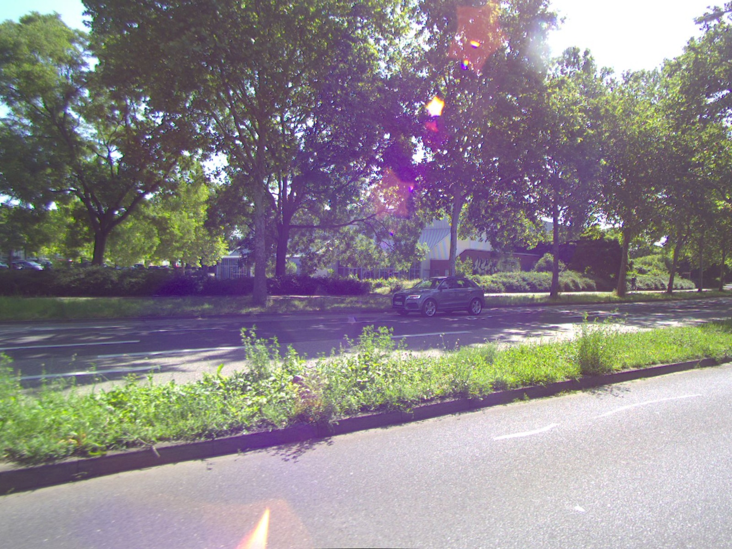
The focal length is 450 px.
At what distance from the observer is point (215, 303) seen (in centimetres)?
1848

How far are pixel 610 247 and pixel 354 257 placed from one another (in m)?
33.7

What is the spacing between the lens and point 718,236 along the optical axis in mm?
52804

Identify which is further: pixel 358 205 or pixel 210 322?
pixel 358 205

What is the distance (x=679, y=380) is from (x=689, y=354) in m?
2.01

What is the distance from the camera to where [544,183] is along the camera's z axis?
30683 mm

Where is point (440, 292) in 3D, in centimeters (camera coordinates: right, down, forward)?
(301, 69, 1809)

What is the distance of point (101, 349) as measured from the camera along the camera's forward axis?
846 cm

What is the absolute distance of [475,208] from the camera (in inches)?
1288

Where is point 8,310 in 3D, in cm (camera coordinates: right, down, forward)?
(-1095, 107, 1386)

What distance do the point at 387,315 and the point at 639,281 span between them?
52.2 meters

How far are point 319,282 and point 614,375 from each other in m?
23.4

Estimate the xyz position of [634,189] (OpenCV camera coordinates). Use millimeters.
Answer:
(19283, -5869, 32215)

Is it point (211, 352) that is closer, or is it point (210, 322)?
point (211, 352)

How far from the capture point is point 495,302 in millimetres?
24593

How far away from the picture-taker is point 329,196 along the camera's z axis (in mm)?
27698

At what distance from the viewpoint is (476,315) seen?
1660 cm

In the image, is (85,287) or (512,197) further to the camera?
(512,197)

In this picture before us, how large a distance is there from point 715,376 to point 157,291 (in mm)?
23896

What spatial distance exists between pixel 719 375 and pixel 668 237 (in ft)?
166

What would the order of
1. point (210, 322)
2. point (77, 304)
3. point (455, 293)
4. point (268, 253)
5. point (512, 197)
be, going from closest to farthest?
point (210, 322) → point (77, 304) → point (455, 293) → point (512, 197) → point (268, 253)

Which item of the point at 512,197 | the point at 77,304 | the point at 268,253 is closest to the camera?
the point at 77,304

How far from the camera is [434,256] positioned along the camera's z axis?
158ft
